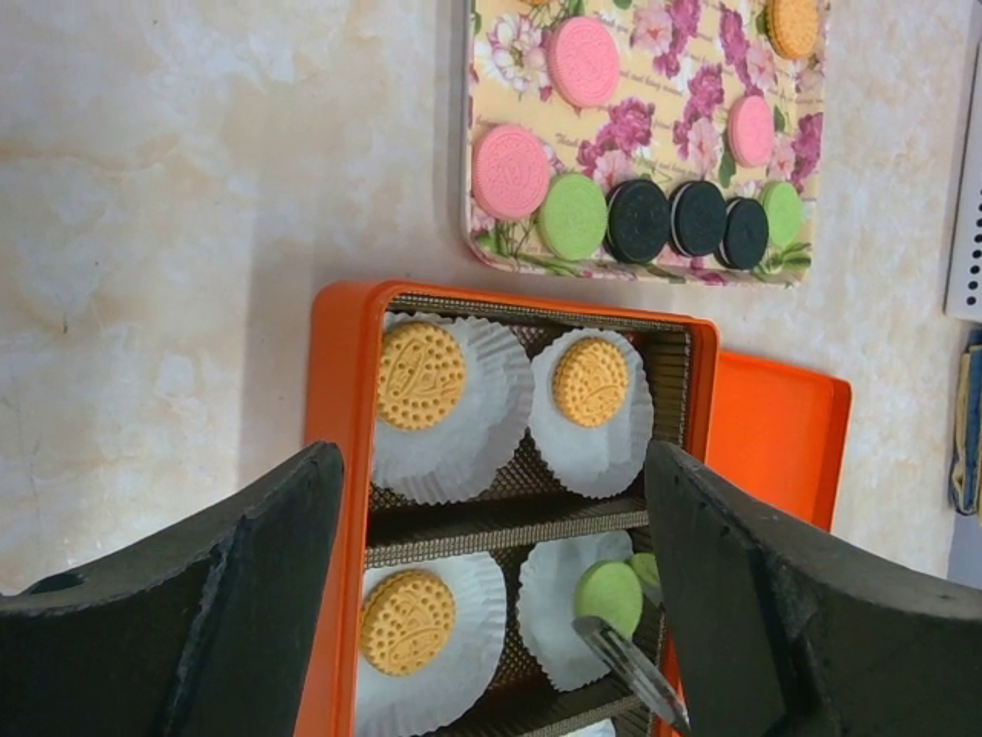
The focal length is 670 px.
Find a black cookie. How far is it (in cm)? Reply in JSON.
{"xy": [640, 206], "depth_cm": 36.7}
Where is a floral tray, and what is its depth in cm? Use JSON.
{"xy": [698, 57], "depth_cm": 39.8}
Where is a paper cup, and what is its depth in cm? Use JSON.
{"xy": [438, 464], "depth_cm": 31.6}
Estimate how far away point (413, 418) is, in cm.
29.8
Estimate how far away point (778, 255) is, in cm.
47.3
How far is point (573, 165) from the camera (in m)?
0.35
